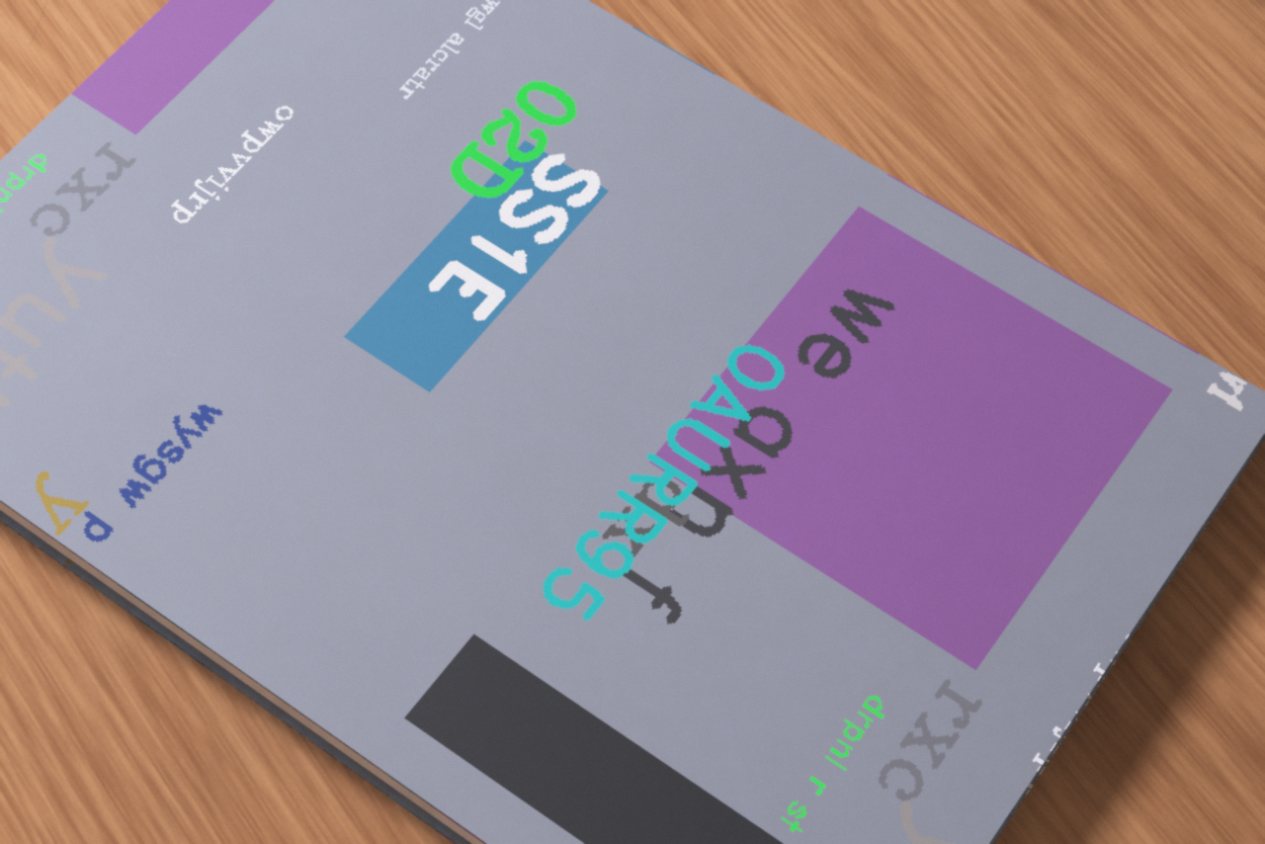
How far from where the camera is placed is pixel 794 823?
0.389m

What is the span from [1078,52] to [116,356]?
0.203 metres

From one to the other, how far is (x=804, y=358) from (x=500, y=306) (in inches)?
2.23

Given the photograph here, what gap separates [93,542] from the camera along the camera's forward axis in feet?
1.349

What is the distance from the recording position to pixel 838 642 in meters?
0.405

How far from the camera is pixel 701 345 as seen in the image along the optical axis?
434mm

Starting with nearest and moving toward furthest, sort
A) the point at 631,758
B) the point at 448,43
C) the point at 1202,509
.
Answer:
the point at 631,758
the point at 1202,509
the point at 448,43

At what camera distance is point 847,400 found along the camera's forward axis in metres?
0.429

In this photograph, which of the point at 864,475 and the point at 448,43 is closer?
the point at 864,475

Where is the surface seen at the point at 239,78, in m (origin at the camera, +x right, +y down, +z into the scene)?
(-0.076, -0.067, 0.462)

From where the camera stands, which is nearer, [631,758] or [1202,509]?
[631,758]

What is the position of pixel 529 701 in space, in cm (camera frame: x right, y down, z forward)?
(-1.7, 4.7, 39.9)

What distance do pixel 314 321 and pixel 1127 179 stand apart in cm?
16.2

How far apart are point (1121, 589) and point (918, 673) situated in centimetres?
4.0

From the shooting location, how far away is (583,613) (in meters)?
0.407

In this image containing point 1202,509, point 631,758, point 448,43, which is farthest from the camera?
point 448,43

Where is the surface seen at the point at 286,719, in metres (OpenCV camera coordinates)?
(-0.059, 0.051, 0.408)

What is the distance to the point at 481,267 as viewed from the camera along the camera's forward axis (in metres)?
0.441

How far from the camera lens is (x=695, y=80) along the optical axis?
46.4 centimetres

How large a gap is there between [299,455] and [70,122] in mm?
87

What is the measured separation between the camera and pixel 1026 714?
40.0cm

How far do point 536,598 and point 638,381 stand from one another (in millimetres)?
47
